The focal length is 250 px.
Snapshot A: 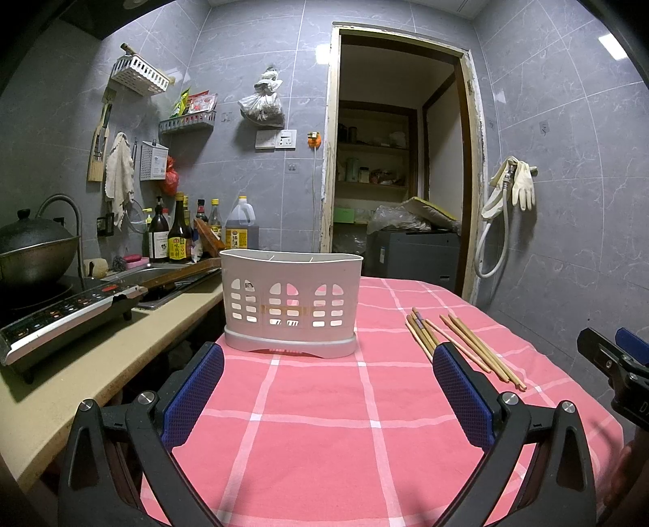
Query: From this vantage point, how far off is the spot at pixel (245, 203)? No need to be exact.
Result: 92 cm
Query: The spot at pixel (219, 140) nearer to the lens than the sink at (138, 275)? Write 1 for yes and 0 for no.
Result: 0
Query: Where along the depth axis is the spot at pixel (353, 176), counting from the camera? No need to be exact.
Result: 220 cm
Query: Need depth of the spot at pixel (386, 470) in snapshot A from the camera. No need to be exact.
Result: 14 cm
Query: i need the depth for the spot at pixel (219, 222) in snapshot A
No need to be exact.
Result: 100 cm
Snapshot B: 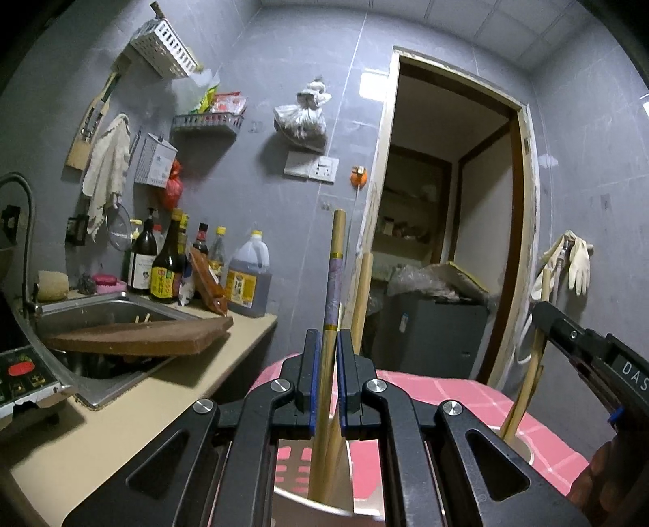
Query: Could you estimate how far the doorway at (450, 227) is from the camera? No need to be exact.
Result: 194 cm
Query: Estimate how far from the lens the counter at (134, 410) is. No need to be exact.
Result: 19 cm
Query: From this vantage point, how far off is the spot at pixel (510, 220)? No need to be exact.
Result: 113 cm
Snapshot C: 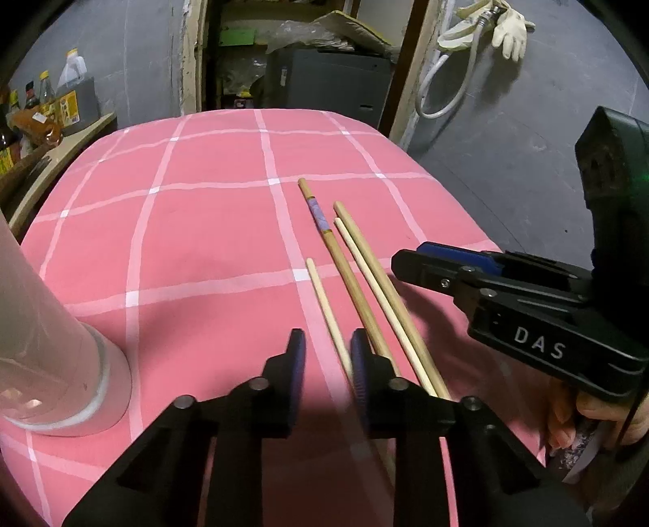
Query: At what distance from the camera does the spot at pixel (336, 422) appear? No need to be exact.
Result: 10 cm
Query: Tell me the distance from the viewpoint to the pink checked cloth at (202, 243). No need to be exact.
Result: 15 cm
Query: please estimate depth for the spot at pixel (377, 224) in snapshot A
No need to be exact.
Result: 154 cm
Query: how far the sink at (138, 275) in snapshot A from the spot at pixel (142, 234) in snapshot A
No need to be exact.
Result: 23 cm
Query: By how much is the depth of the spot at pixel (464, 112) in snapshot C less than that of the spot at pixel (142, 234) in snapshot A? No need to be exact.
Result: 20 cm
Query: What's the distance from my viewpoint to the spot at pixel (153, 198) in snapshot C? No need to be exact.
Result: 16 cm
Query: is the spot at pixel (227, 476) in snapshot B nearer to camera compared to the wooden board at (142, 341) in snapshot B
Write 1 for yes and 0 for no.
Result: 1
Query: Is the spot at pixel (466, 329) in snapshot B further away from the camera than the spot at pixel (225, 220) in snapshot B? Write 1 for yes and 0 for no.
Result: 1
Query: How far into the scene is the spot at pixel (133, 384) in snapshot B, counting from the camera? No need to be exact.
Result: 23 cm
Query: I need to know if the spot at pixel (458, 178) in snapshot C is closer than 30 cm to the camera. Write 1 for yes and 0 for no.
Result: 0
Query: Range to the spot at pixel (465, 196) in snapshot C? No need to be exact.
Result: 72 cm
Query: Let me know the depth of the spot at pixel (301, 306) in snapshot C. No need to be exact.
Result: 14 cm
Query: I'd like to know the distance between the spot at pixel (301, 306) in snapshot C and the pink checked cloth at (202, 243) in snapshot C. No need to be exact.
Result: 8 cm
